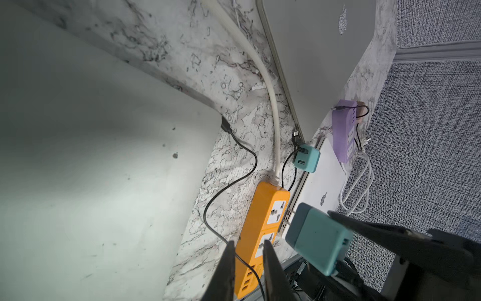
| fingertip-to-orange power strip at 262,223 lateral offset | 2 centimeters right |
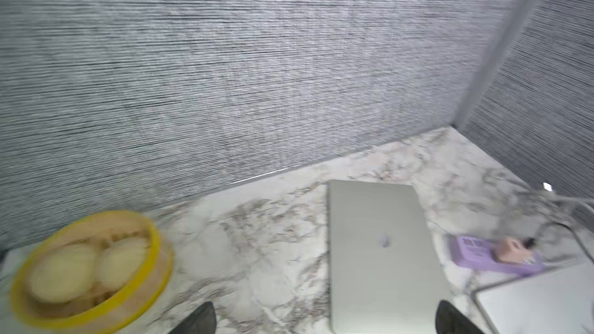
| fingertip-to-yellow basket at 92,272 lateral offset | 31 centimeters left |
